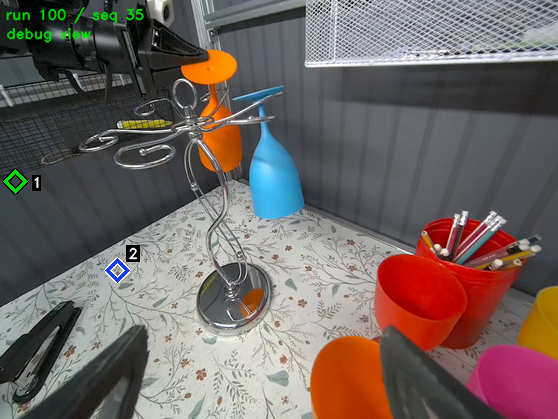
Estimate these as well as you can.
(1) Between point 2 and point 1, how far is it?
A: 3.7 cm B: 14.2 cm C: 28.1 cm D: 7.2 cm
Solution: C
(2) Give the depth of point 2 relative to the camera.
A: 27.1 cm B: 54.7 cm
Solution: B
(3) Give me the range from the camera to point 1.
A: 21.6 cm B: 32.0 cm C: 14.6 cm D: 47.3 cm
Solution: D
